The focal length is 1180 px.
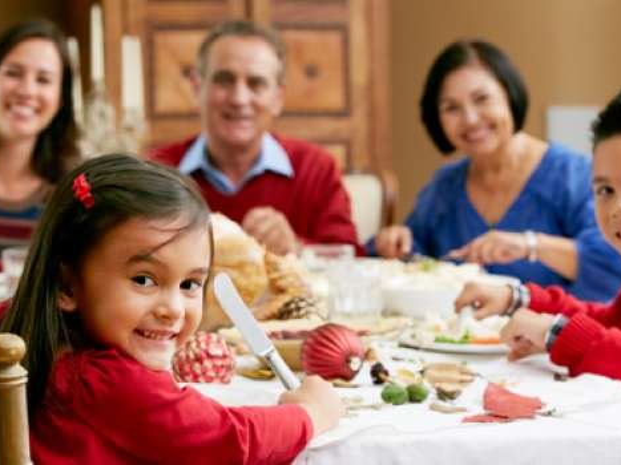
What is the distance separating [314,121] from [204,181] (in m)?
1.39

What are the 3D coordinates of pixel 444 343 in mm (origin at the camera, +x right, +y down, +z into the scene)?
(187, 155, 1649)

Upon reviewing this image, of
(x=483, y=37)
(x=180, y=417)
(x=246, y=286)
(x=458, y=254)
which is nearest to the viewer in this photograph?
(x=180, y=417)

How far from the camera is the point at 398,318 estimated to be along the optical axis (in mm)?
1930

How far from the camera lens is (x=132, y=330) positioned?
111cm

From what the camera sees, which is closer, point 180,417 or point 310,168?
point 180,417

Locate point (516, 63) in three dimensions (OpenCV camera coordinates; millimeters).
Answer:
(817, -672, 4694)

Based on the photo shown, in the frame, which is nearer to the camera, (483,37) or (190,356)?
(190,356)

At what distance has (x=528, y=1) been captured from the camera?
4652 mm

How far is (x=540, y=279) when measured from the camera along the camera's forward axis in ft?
8.63

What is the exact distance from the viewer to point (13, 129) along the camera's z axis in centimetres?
264

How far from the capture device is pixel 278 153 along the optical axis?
3052 mm

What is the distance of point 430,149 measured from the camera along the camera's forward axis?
4.91m

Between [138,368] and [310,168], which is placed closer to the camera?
[138,368]

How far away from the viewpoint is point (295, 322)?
5.63 feet

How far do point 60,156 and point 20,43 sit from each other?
28 cm

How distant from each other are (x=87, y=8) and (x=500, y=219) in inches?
87.2

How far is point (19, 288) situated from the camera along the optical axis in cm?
113

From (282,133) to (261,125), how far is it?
1.32m

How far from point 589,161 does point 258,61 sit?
0.85 m

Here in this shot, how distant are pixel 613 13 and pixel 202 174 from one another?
2174mm

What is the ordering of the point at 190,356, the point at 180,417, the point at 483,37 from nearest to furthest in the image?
the point at 180,417, the point at 190,356, the point at 483,37

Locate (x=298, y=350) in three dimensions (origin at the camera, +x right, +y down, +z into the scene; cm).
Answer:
(-2, 15, 151)
